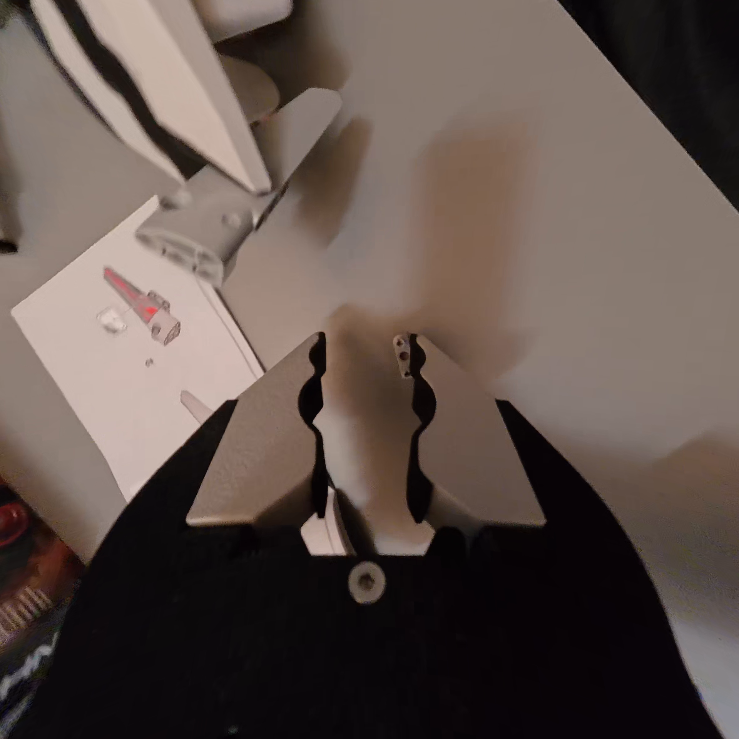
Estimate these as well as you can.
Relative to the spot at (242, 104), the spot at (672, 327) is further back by 3.7 cm.
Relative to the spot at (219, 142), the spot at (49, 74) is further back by 9.2 cm.
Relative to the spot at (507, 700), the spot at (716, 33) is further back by 9.9 cm.
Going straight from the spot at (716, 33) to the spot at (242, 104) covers 21.0 cm.
